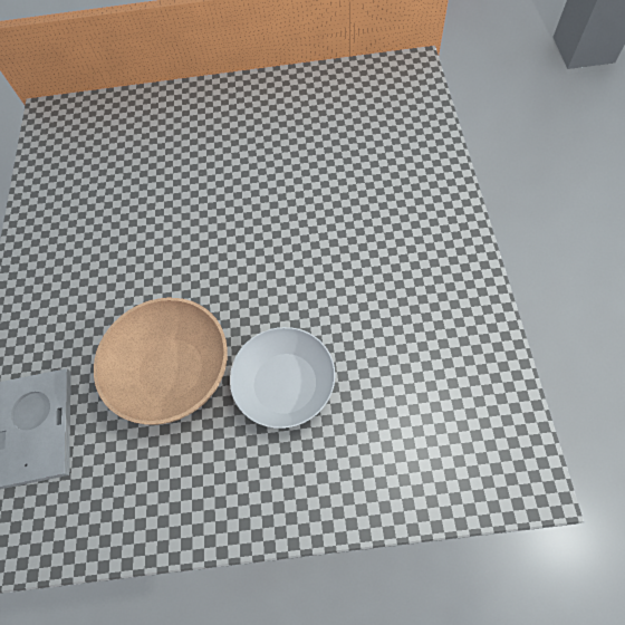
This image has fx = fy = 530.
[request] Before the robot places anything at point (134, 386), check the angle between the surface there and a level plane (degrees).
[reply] 31
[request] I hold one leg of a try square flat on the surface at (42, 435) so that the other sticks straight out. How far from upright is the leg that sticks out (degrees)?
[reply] 0
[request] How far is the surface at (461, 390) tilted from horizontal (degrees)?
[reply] 0
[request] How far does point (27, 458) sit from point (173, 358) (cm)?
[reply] 22.8
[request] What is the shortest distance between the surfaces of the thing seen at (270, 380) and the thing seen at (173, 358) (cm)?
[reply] 0.8
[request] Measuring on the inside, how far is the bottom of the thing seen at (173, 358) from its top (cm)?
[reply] 4.6
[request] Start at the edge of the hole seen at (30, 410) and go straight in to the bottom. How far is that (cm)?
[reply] 0.6
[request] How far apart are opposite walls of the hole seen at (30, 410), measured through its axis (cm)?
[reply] 5.5
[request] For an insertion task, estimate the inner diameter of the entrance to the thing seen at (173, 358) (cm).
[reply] 17.3
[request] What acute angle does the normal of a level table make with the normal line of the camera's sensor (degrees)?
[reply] 26
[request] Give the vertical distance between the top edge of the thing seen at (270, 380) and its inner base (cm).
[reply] 3.2
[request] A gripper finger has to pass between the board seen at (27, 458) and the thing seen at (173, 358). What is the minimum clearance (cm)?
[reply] 6.6
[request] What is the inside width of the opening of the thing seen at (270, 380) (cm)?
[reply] 13.8
